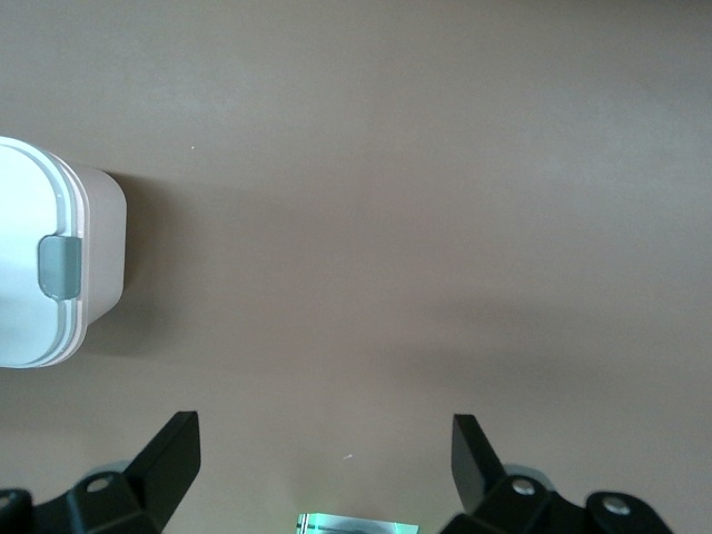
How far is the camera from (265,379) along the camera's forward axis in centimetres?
62.9

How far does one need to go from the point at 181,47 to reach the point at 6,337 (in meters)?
0.39

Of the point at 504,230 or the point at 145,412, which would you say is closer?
the point at 504,230

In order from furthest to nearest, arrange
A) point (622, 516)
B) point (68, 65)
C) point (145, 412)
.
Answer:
point (145, 412)
point (68, 65)
point (622, 516)

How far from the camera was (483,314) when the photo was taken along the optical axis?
0.61 m

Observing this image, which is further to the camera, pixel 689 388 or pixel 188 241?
pixel 689 388

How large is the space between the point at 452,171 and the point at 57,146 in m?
0.52

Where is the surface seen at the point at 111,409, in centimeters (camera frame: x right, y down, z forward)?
(-36.8, 21.1, 63.7)

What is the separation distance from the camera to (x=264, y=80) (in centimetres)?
54.5

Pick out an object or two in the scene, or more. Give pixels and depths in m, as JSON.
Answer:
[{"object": "white lid", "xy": [22, 268], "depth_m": 0.432}]

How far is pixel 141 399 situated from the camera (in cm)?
63.4

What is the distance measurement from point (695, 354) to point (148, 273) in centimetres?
79.7

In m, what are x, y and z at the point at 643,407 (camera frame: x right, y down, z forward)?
(0.430, 0.210, 0.644)

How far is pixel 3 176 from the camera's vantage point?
0.41m

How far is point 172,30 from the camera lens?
532 mm

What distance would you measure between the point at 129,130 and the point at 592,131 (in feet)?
1.99

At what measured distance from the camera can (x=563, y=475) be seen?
66.6 centimetres

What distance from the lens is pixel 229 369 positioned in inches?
24.62
